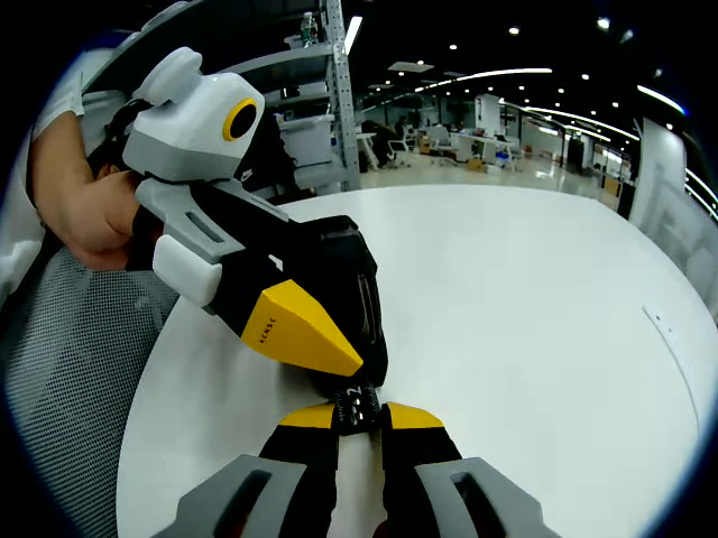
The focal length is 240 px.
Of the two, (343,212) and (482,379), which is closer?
(482,379)

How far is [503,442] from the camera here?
98 mm

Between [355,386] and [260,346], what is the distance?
65 mm

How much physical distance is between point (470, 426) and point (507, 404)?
3.0 centimetres

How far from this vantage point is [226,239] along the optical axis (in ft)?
0.270

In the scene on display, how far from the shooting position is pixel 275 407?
0.127 meters

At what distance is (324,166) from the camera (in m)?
1.105

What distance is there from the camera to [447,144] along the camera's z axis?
426.4 cm

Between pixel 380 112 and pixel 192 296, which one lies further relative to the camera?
pixel 380 112

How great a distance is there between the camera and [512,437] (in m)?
0.098

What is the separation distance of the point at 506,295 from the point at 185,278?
0.786ft

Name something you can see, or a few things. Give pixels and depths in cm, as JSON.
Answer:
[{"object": "blade", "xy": [357, 405], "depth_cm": 11.0}]

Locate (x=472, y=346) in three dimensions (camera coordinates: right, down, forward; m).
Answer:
(0.083, 0.047, 0.161)

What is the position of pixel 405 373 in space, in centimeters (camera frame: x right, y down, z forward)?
(3.0, 6.2, 15.4)

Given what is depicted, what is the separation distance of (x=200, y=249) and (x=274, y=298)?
0.108 feet

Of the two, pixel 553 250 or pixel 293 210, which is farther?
pixel 293 210

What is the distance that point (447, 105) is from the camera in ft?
15.281

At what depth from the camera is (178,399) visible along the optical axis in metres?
0.127
